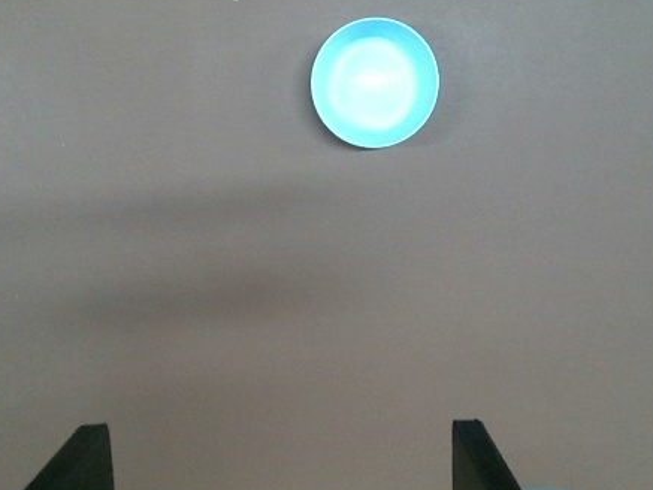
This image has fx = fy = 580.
- How far does point (221, 69) lie from the point of view of this shot? Round it. Answer in a sentence.
- The distance between the camera and point (221, 69) comes out to 23 inches.
- How far does point (514, 447) lie from the point of view of this shot? Round it. Tell me briefly.
- From the lens, point (514, 447) is about 26 inches away.
- Q: distance between point (148, 133) and point (221, 69)? Round it. Tell me briefly.
- From point (148, 133) to point (221, 69) it is 4 inches.
